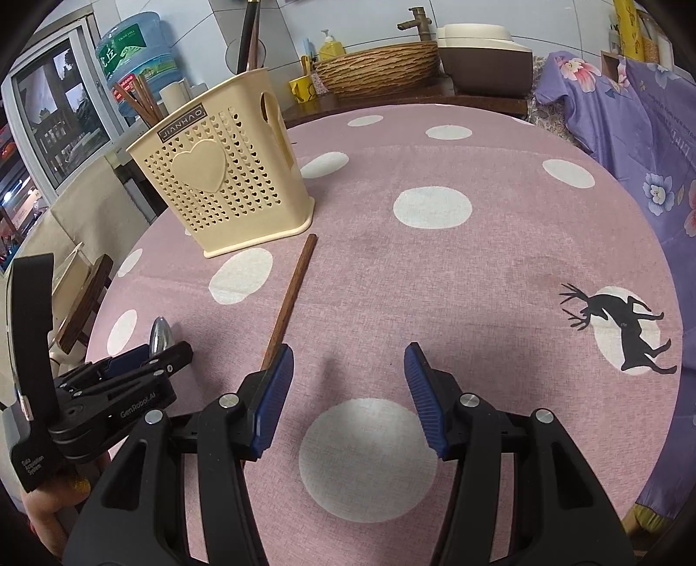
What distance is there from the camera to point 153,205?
82.4cm

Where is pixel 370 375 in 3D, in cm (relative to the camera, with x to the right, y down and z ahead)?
(1.2, 5.2, 14.2)

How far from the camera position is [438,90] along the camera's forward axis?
0.536 m

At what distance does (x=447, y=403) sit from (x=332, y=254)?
0.159 meters

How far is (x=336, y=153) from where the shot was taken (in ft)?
1.181

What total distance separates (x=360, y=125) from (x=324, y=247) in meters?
0.340

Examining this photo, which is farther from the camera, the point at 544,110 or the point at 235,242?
the point at 544,110

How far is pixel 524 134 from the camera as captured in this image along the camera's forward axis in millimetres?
288

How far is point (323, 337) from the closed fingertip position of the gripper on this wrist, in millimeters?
41

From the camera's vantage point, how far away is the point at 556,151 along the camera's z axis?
243mm

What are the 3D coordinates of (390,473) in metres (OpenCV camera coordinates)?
(0.020, 0.093, 0.104)

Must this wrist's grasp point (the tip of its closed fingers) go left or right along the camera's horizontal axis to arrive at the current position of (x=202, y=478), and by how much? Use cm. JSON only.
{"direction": "left", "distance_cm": 3.4}

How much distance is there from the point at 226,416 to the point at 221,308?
0.541 feet

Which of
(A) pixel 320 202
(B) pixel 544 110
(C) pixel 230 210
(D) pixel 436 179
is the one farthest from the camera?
(B) pixel 544 110

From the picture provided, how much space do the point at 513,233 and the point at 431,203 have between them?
0.262ft

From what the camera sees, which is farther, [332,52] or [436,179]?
[332,52]

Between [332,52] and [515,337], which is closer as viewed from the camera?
[515,337]

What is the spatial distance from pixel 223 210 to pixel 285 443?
204 mm

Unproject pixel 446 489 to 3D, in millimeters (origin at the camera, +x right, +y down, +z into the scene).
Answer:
(46, 97, 91)

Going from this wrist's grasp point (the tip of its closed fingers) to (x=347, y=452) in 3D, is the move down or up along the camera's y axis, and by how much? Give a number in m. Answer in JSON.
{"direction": "down", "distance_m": 0.051}

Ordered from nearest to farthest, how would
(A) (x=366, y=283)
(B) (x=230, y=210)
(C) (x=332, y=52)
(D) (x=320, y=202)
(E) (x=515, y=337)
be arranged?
(E) (x=515, y=337) < (A) (x=366, y=283) < (B) (x=230, y=210) < (D) (x=320, y=202) < (C) (x=332, y=52)

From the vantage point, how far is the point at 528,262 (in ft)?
0.519

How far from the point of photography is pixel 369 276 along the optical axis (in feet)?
0.625

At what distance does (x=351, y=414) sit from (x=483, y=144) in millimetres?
340

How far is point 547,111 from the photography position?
0.399 m

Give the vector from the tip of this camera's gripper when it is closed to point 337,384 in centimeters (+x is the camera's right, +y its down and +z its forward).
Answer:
(-0.7, 2.2, 1.4)

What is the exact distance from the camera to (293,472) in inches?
4.48
